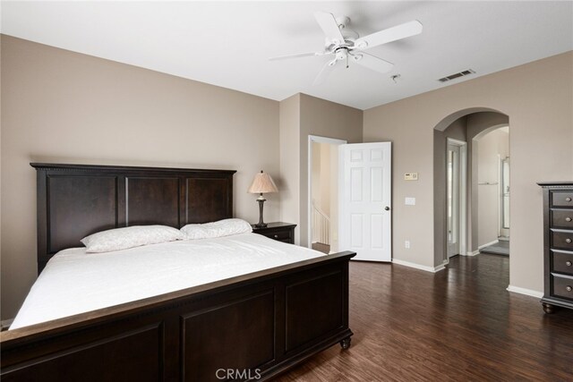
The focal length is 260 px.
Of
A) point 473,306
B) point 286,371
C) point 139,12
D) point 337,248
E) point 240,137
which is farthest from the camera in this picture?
point 337,248

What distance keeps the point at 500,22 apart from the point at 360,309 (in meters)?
3.00

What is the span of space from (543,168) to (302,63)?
302 cm

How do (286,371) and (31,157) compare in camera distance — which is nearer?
(286,371)

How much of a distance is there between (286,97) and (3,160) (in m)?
3.41

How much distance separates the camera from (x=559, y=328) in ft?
7.67

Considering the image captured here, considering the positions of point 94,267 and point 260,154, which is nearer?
point 94,267

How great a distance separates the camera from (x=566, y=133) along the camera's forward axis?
2.81m

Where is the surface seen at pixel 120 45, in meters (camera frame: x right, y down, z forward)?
(-1.69, -1.49, 2.64)

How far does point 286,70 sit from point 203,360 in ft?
10.0

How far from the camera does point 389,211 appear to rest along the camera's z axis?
173 inches

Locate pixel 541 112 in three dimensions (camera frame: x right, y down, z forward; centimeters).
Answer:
(294, -91, 299)

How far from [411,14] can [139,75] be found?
2973 mm

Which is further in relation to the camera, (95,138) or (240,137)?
(240,137)

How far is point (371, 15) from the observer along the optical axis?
2.19 metres

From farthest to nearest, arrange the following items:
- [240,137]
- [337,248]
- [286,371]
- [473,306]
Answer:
[337,248] > [240,137] > [473,306] > [286,371]

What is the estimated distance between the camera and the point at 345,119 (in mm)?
4676

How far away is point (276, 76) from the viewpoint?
3398mm

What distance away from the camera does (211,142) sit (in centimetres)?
366

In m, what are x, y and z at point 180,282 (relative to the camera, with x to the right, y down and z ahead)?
(-0.63, 0.54, 1.54)

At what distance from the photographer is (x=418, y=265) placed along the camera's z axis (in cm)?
411

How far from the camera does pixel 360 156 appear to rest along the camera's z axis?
4.56 m

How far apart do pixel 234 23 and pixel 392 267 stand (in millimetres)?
3986
